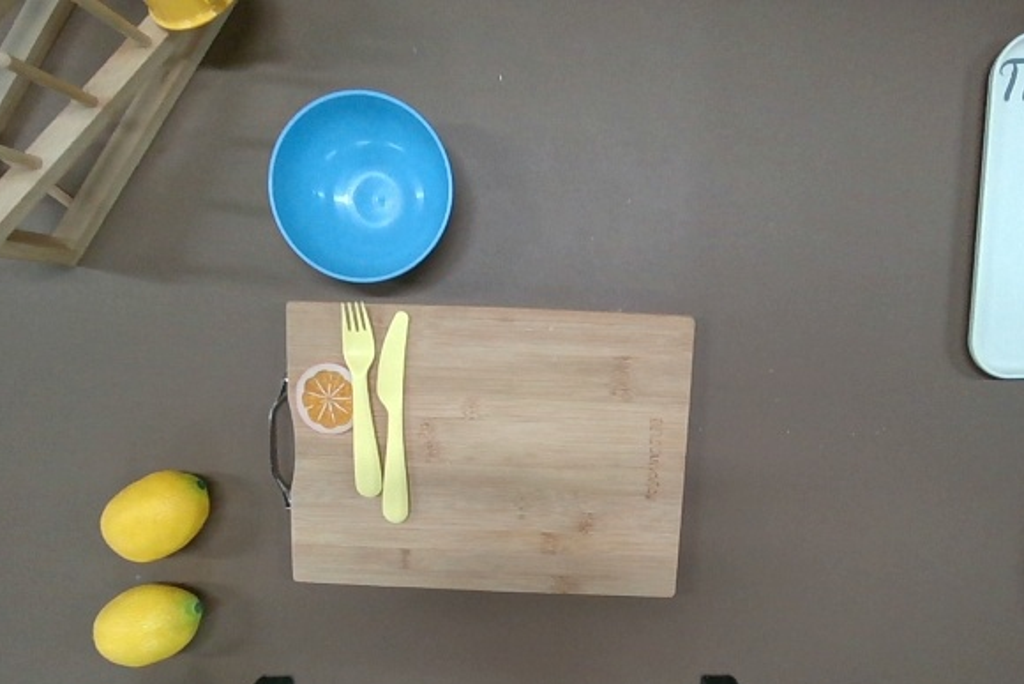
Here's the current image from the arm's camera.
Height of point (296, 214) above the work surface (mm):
42
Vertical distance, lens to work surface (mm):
570
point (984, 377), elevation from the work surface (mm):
0
